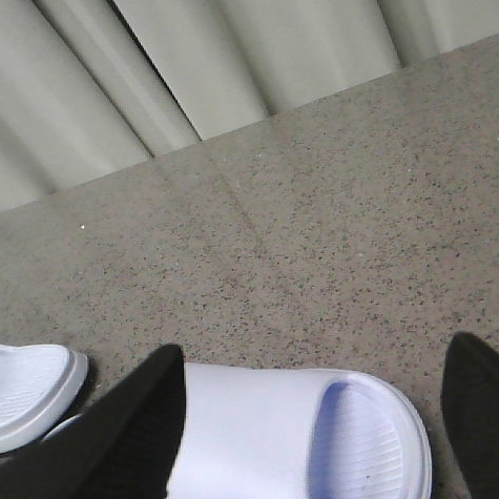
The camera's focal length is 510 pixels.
[request] distance from fingertips to the slipper at (x=28, y=386)?
1. 330 millimetres
2. 687 millimetres
[reply] 1. 330 millimetres
